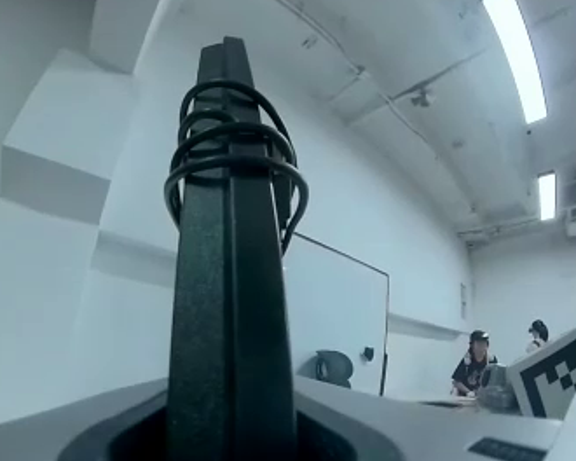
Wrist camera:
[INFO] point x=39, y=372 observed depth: 55.0 centimetres
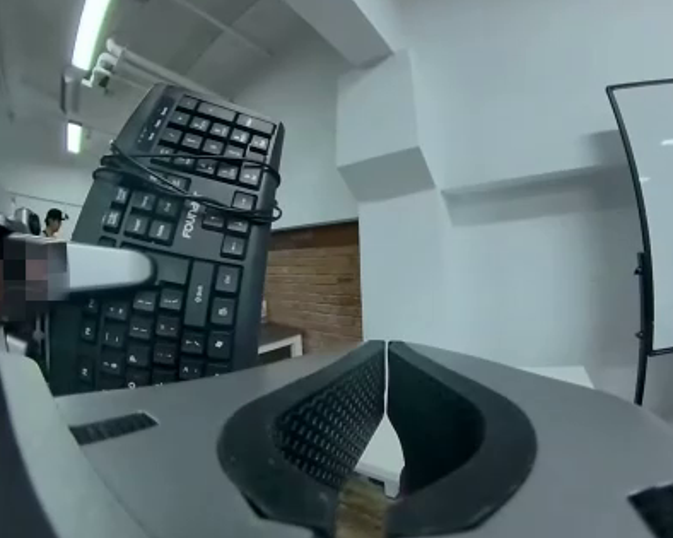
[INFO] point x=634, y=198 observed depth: 56.5 centimetres
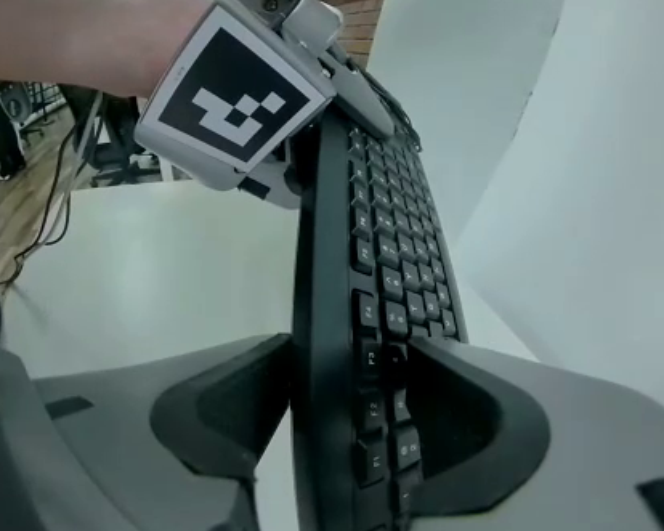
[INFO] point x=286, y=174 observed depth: 12.7 centimetres
